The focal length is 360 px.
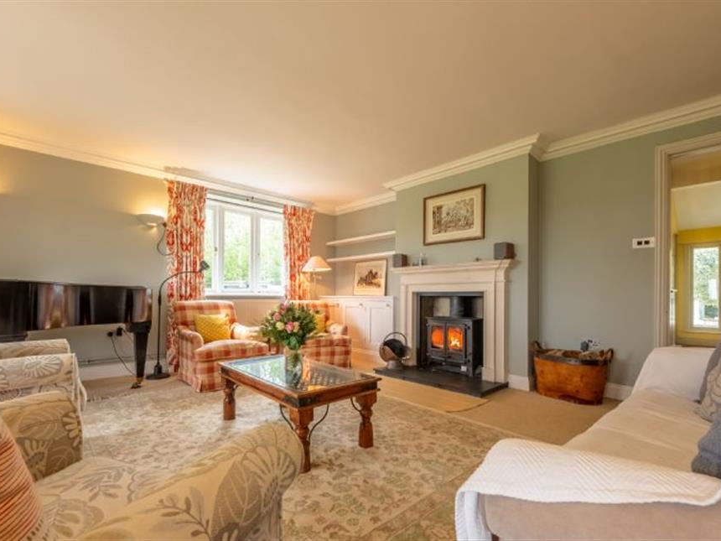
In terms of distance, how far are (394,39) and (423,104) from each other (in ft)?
2.72

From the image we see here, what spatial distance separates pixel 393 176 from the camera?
16.0 feet

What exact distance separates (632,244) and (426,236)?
221cm

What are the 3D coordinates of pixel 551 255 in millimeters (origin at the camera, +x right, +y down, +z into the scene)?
(2097, -164, 3851)

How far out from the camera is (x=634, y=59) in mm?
2390

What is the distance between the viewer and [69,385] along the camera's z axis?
2047 mm

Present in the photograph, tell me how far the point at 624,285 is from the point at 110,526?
13.2 ft

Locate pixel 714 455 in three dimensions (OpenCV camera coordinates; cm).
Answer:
(75, 39, 73)

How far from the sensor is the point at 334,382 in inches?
91.1

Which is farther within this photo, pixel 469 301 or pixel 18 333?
pixel 469 301

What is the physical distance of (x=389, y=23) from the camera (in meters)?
2.12

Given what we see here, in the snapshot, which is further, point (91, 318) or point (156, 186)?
point (156, 186)

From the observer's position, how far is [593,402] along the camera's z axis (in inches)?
125

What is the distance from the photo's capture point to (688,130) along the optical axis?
306cm

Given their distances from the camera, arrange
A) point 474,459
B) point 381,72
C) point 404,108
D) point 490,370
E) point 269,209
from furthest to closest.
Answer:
point 269,209 → point 490,370 → point 404,108 → point 381,72 → point 474,459

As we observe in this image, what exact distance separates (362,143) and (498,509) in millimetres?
3591

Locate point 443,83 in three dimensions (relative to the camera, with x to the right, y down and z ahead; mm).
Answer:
(643, -1433, 2714)

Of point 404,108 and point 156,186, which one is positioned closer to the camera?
point 404,108

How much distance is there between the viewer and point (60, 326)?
306cm

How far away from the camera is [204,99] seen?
2.98 metres

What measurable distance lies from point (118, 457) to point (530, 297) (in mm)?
3739

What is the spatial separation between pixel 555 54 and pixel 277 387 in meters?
2.84

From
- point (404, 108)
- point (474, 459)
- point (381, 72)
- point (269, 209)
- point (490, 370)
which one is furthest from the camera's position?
point (269, 209)
